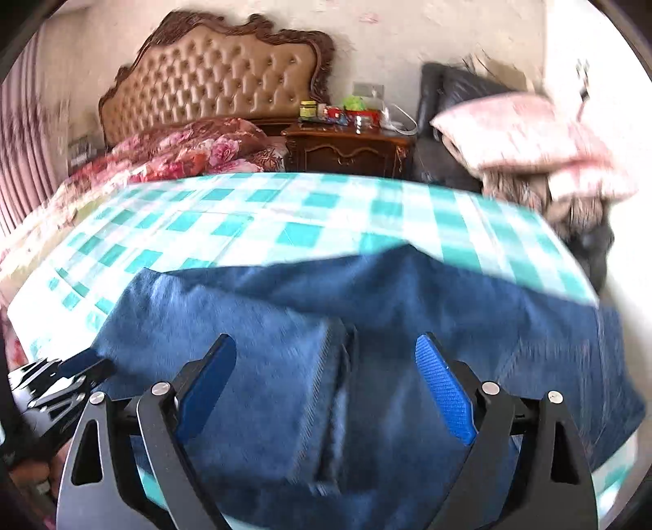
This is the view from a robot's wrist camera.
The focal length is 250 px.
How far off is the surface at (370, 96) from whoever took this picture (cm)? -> 115.1 cm
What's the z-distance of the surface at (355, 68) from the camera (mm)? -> 1048 mm
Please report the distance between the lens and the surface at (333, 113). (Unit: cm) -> 107.1 cm
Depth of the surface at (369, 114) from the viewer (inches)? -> 40.8 in
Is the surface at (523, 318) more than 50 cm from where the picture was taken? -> no
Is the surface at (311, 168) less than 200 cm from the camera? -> yes
